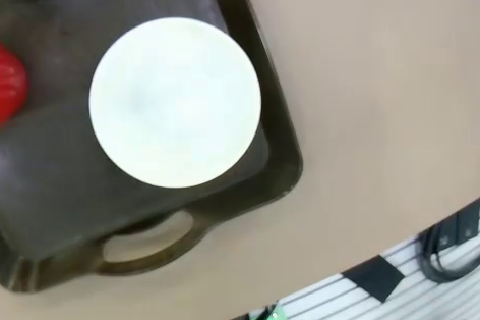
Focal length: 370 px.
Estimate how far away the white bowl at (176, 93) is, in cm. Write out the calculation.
Actual size ~ 11.2 cm
Edge pixels: (90, 102), (260, 102)
Apparent size = 260 - 90 = 170 px
Depth = focal length * actual size / apparent size = 370 * 11.2 / 170 = 24.4 cm
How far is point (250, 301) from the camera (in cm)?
35.4
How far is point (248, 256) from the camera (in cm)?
33.7
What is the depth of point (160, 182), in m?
0.248
